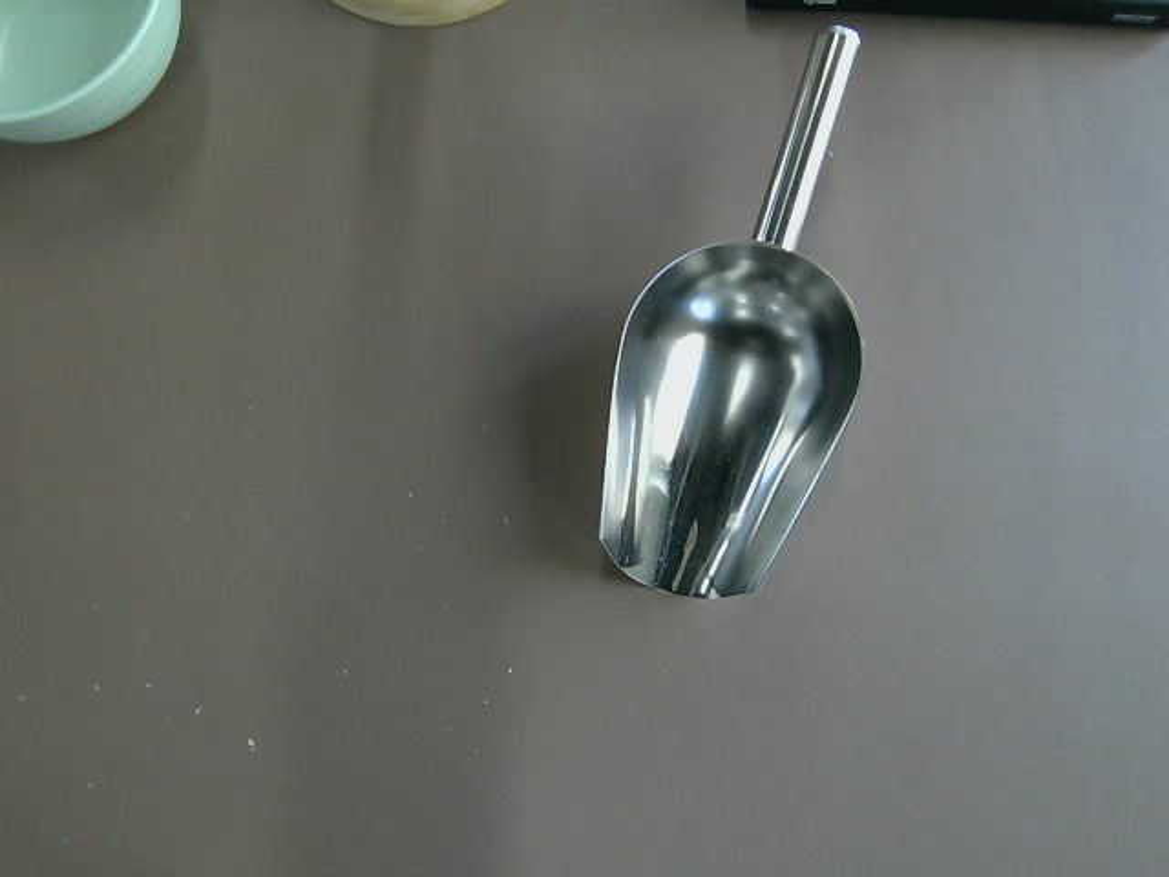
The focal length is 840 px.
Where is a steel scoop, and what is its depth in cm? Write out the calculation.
Position in the image: (737, 379)
Edge pixels: (686, 595), (813, 43)
Span in pixels = √((813 - 686)² + (595 - 43)²) = 566 px
Physical span ≈ 23.0 cm
Distance from the camera = focal length × physical span / span in pixels = 840 × 23.0 / 566 = 34.1 cm
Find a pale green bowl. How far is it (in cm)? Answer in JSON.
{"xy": [83, 63], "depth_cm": 39.7}
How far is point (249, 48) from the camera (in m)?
0.40
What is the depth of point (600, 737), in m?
0.35
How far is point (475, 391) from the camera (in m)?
0.38
